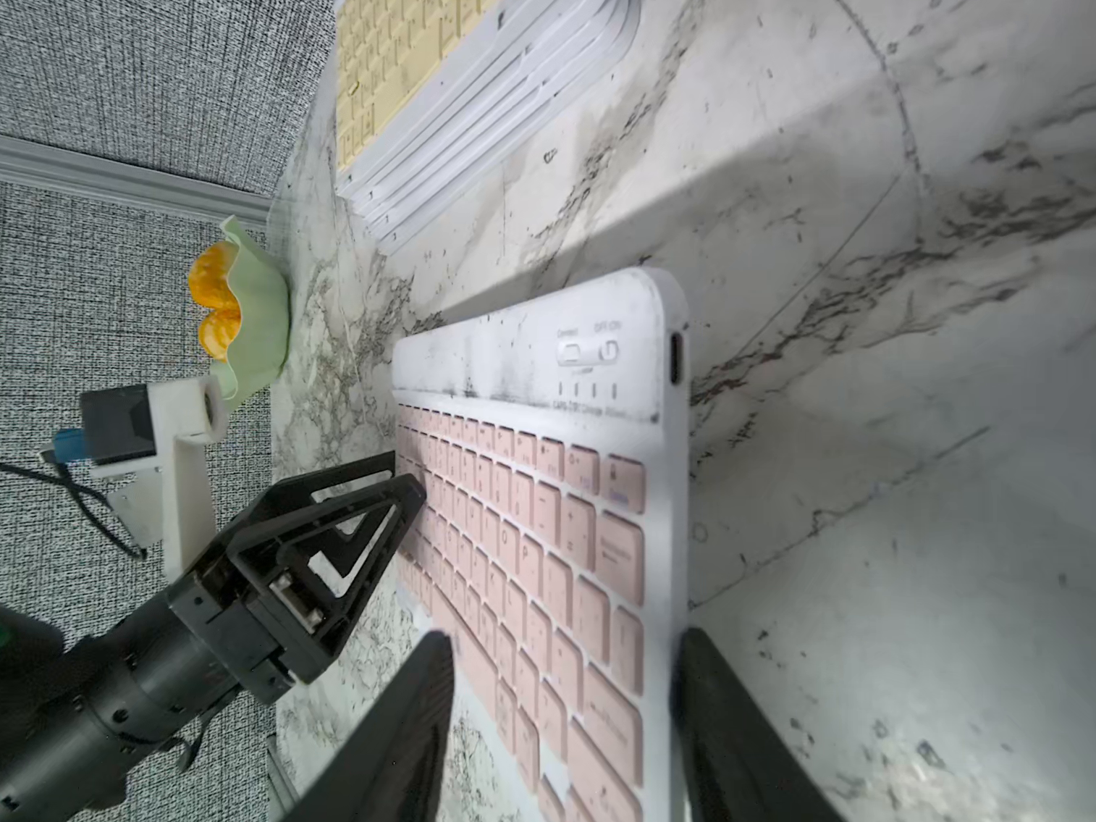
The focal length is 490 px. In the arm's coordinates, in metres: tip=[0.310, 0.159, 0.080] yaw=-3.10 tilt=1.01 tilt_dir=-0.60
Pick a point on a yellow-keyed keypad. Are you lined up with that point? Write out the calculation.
Yellow-keyed keypad: pixel (410, 12)
Where the gripper would land if lowered straight down: (602, 651)
Gap right in the image ≈ -0.143 m
Gap up in the image ≈ 0.227 m
Image right, in the arm's axes = (cos(yaw), sin(yaw)) = (cos(-3.10), sin(-3.10)) = (-0.999, -0.042)
Image up, in the arm's axes = (-sin(yaw), cos(yaw)) = (0.042, -0.999)
Move = gap right × image right + gap up × image up = -0.143 × (-0.999, -0.042) + 0.227 × (0.042, -0.999) = (0.152, -0.221) m
Target = tip + move = (0.310, 0.159) + (0.152, -0.221) = (0.462, -0.062) m
Length of the move = √(0.152² + (-0.221)²) = 0.268 m
Lined up (within 0.02 m)? 0.268 ≥ 0.02, so no
